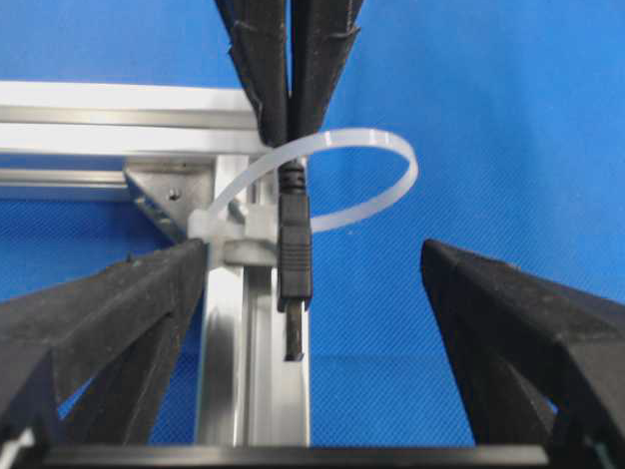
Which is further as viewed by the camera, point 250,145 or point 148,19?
point 148,19

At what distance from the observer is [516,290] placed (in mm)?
108

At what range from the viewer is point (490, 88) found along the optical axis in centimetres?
26.8

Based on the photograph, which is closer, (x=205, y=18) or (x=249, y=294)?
(x=249, y=294)

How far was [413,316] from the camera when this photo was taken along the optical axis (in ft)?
0.696

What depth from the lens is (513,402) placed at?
11.6 cm

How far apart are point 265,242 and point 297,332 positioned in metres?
0.045

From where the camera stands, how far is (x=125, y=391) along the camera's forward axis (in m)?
0.119

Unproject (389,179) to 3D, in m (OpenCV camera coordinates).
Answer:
(0.029, -0.021, 0.239)

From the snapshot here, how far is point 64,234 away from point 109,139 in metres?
0.039

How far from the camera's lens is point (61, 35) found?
26.3 centimetres

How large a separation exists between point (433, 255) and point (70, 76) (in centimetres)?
17.7

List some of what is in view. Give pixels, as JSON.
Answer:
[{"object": "wire", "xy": [295, 256]}]

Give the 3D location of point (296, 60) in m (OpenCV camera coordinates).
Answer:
(-0.004, -0.045, 0.162)

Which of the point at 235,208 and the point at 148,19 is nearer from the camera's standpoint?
the point at 235,208

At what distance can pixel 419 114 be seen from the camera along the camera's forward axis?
0.257 m

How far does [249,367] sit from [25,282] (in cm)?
8.5

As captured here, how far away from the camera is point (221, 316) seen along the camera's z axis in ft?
0.591
